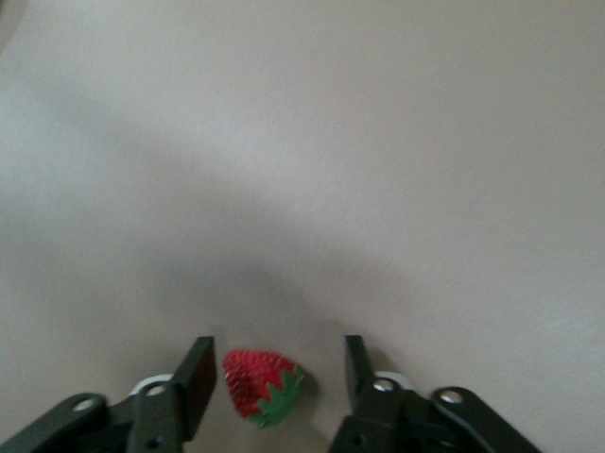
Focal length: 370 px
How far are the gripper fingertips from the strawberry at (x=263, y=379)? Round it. ~0.01 m
